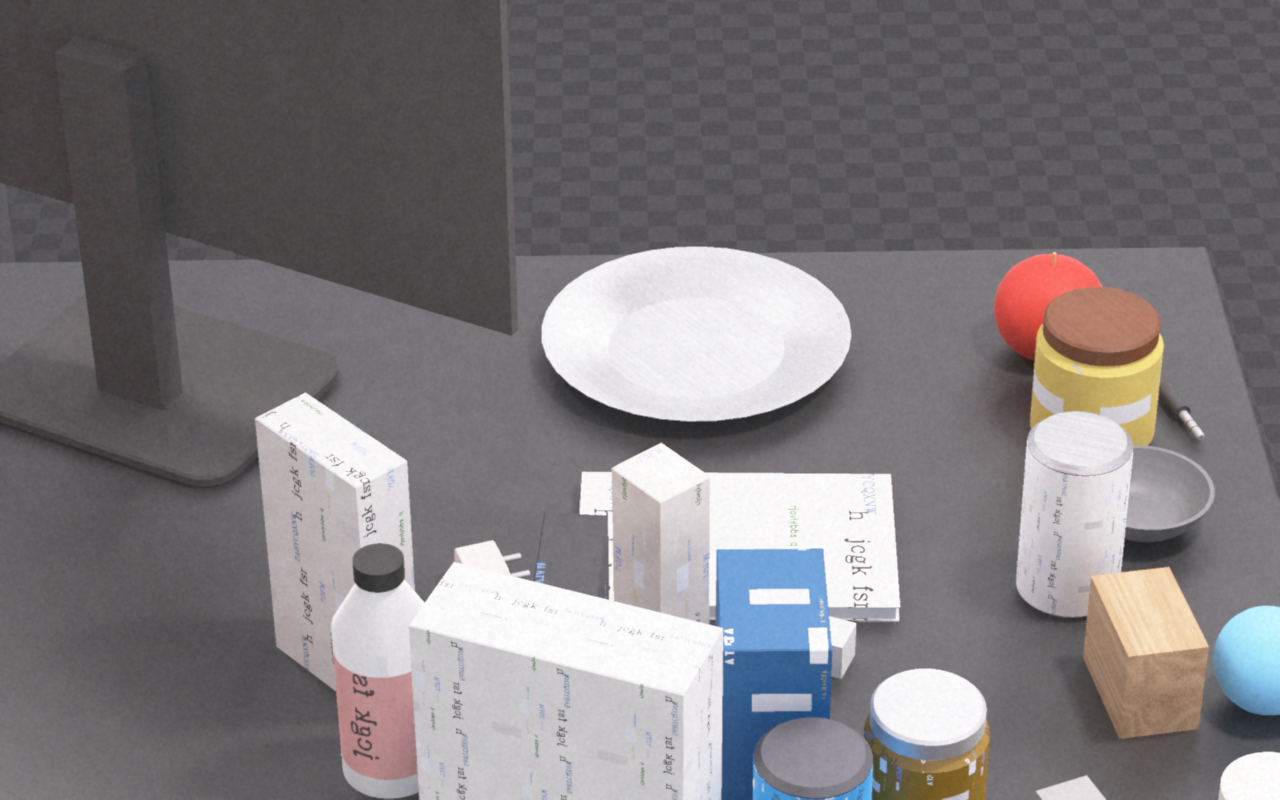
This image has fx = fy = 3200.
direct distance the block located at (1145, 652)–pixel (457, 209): 0.51 m
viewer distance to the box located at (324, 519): 1.92 m
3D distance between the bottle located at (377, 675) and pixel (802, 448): 0.45 m
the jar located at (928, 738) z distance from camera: 1.80 m
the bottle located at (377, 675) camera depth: 1.86 m
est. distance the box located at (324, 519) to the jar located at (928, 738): 0.39 m
